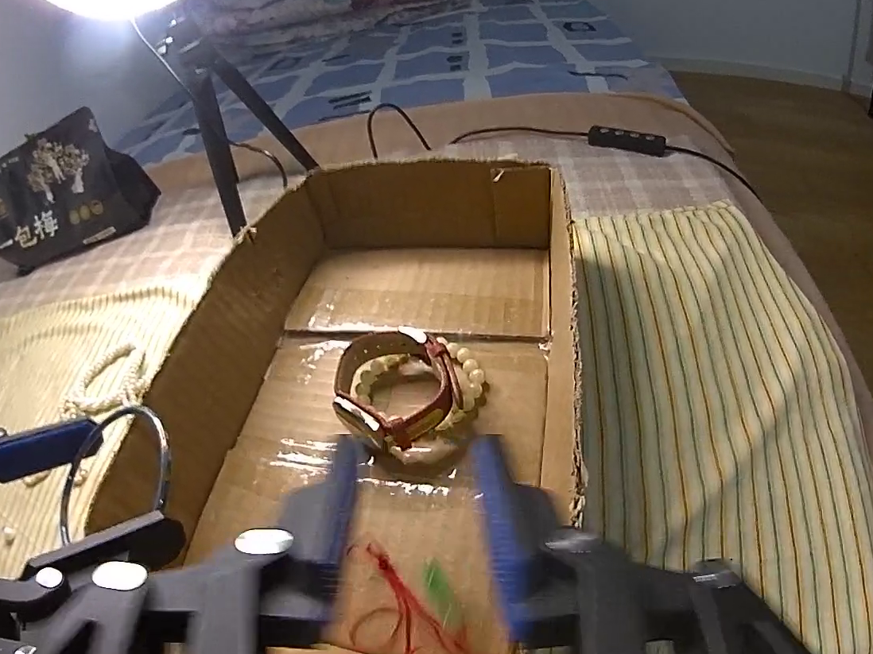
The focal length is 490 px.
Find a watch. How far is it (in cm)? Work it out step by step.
Location: (378, 431)
Edge pixels: (348, 427), (440, 341)
Apparent size = √((440 − 348)² + (427 − 341)²) = 126 px
Real size ≈ 5.7 cm
Distance from the camera = focal length × real size ÷ apparent size = 490 × 5.7 ÷ 126 = 22.2 cm
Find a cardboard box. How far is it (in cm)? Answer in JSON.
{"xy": [444, 248], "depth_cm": 31.4}
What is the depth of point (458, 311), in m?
0.270
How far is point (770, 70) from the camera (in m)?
1.219
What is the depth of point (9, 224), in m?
0.422
